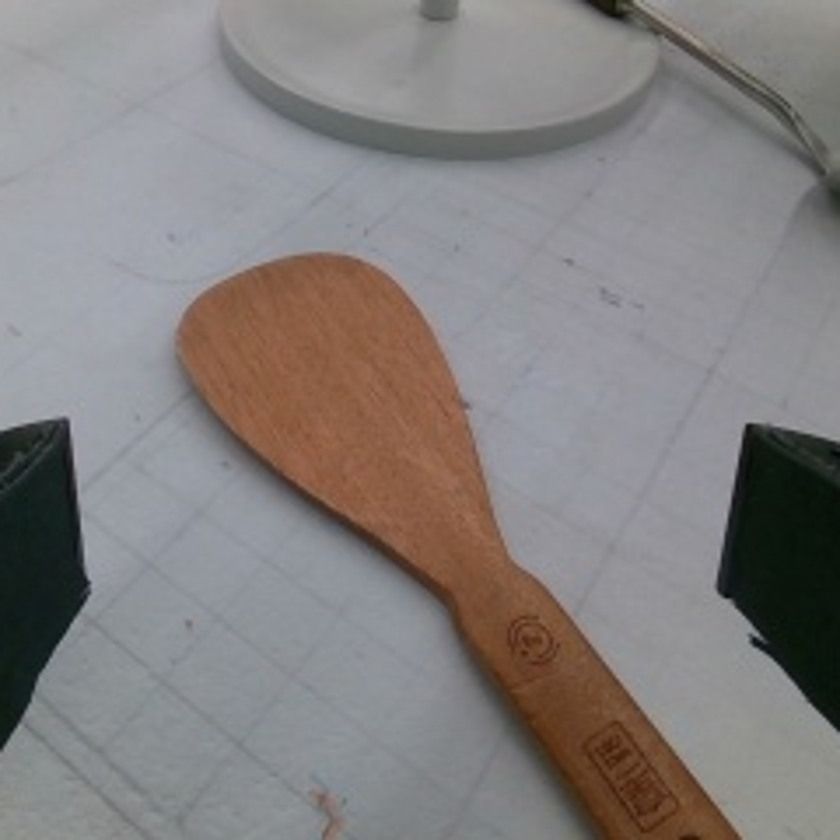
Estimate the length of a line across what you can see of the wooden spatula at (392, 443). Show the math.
Real size ≈ 18.0 cm
Opposite edges: (238, 275), (671, 747)
Size in the image = √((671 − 238)² + (747 − 275)²) = 641 px
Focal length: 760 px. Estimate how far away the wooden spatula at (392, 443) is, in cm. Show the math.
Depth = focal length × real size ÷ size in the image = 760 × 18.0 ÷ 641 = 21.3 cm
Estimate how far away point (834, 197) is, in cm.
30.2
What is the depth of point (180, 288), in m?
0.26
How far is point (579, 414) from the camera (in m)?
0.23
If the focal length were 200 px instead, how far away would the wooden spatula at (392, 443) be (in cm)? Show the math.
Depth = focal length × real size ÷ size in the image = 200 × 18.0 ÷ 641 = 5.6 cm
